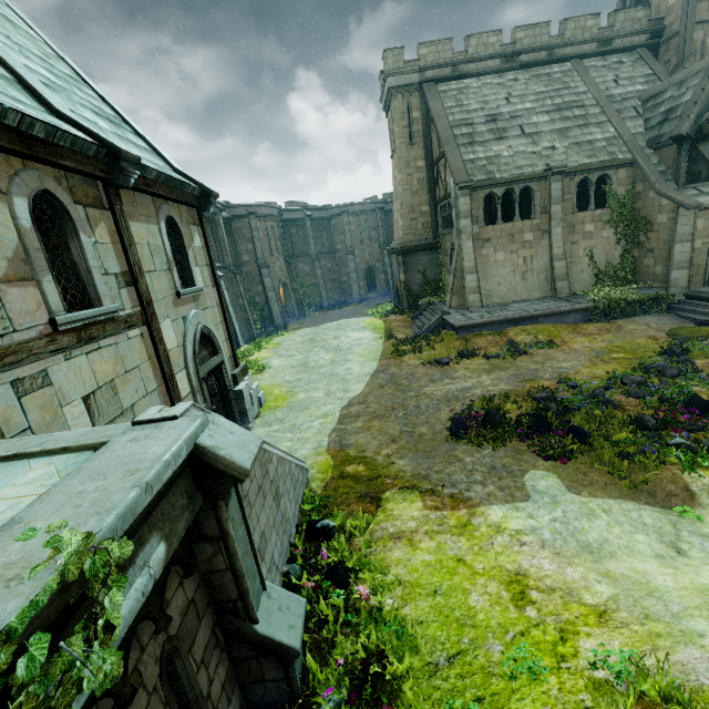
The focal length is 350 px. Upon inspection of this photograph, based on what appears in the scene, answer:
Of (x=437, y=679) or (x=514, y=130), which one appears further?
(x=514, y=130)

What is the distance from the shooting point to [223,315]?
11883 millimetres

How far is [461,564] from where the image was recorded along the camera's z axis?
5.88 m

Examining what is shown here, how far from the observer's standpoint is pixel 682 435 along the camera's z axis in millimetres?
8133

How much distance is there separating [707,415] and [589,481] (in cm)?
413

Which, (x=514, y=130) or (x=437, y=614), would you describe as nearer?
(x=437, y=614)

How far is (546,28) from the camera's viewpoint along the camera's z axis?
21875 mm

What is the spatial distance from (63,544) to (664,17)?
35.9m

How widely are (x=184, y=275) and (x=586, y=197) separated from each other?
26.8 m

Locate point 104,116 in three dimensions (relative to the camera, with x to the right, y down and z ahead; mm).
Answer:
(-6254, -5949, 8875)

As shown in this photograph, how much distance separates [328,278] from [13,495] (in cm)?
3732

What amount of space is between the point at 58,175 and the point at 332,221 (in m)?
34.9

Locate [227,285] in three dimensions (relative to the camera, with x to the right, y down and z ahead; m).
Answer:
(-9.13, -4.98, 25.52)

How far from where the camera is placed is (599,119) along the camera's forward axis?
20.2 meters

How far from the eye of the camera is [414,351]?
57.1ft

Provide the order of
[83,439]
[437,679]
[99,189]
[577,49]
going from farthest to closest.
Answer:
[577,49], [99,189], [437,679], [83,439]

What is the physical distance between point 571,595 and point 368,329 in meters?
18.8

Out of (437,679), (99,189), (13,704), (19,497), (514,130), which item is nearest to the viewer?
(13,704)

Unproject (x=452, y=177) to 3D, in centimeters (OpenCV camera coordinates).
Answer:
(533, -961, 1928)

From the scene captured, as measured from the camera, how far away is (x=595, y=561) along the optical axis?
5.64m

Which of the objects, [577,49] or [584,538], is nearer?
[584,538]

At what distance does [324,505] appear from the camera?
25.5 ft

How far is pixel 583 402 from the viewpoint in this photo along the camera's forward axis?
10.1m
